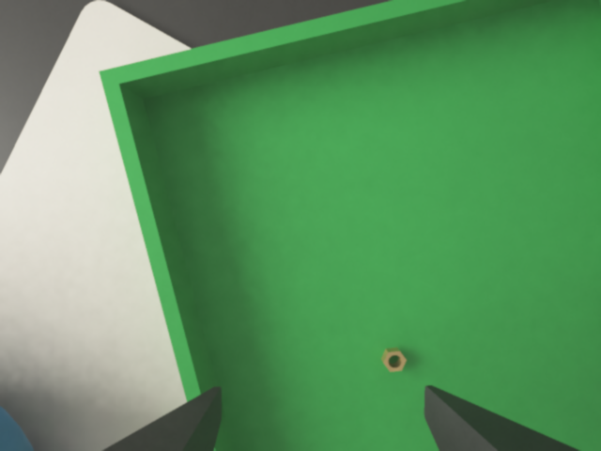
Seen from the camera, the tray at (377, 219) lies at a depth of 185 millimetres.
The tray at (377, 219) lies at a distance from the nut at (396, 365) of about 71 millimetres.
Seen from the camera, the nut at (396, 365) lies at a depth of 187 millimetres.
Looking through the camera, point (241, 311) is about 187 millimetres away.
The estimated distance from point (241, 311) to point (413, 72) is 139 millimetres.
The estimated depth of point (413, 72) from the camera is 180 millimetres.
In camera coordinates, point (333, 400) has a depth of 191 millimetres.
Point (251, 126) lies at roughly 181 millimetres from the camera.
